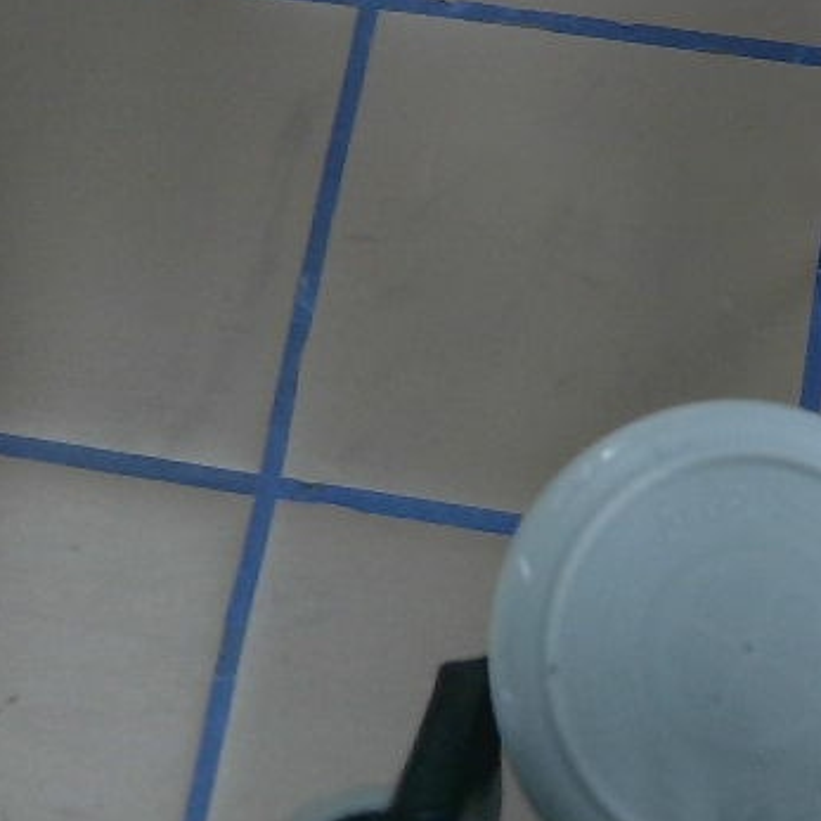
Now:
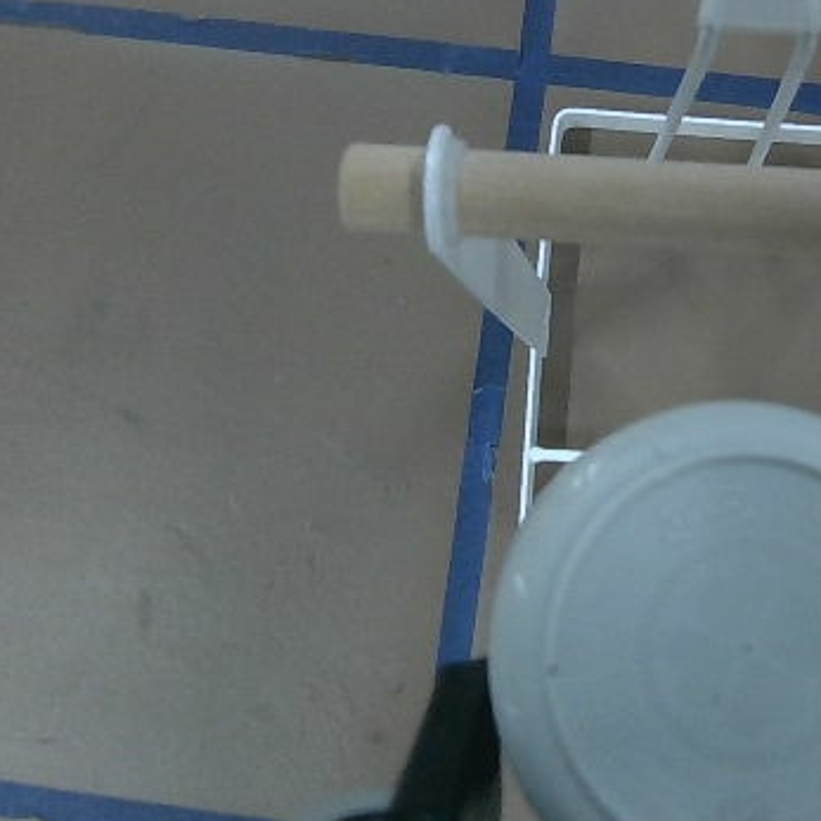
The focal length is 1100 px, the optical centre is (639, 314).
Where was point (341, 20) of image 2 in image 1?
[725, 27]
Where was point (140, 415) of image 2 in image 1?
[597, 281]
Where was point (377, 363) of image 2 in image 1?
[753, 251]
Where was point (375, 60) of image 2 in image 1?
[748, 54]
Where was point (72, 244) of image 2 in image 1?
[548, 169]
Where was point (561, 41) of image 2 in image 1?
out of view
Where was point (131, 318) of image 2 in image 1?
[589, 218]
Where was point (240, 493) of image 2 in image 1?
[664, 332]
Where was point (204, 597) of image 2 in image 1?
[642, 398]
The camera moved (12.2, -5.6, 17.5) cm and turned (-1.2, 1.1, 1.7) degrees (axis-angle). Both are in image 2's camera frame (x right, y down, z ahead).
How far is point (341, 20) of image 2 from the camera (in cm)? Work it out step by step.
In image 1: (725, 27)
Lens distortion: small
Without the rotation = (725, 27) rotated by (1.2, -1.1, -1.7) degrees = (695, 1)
Disparity in x = 695 - 341 = 354 px
Pixels from centre = 695 - 639 = 56 px
Depth = (focal length * move right - pixels from centre * move ahead) / disparity = (1100 * 12.2 - 56 * 17.5) / 354 = (13420 - 980) / 354 = 12440 / 354 = 35.1 cm
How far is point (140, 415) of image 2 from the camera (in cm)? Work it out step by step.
In image 1: (597, 281)
Lens distortion: small
Without the rotation = (597, 281) rotated by (1.2, -1.1, -1.7) degrees = (574, 259)
Disparity in x = 574 - 140 = 434 px
Pixels from centre = 574 - 639 = -65 px
Depth = (focal length * move right - pixels from centre * move ahead) / disparity = (1100 * 12.2 - (-65) * 17.5) / 434 = (13420 - (-1137.5)) / 434 = 14557.5 / 434 = 33.5 cm
